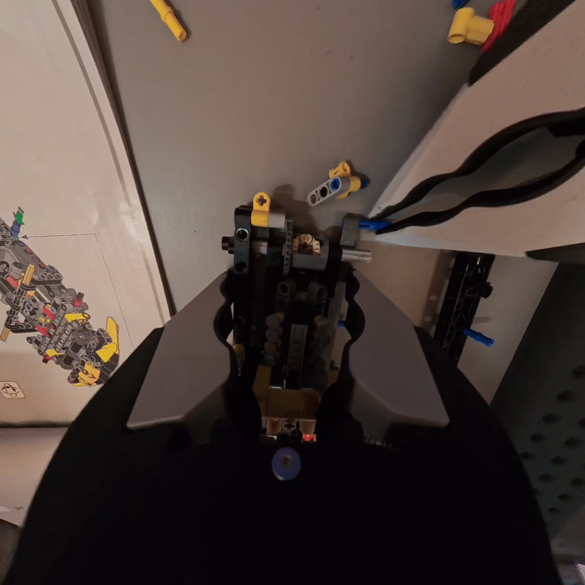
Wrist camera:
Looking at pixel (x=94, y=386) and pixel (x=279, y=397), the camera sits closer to pixel (x=279, y=397).
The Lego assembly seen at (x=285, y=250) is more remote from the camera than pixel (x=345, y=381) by 5 centimeters.
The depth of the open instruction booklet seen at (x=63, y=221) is 14 centimeters.
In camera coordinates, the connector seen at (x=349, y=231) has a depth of 13 centimeters.
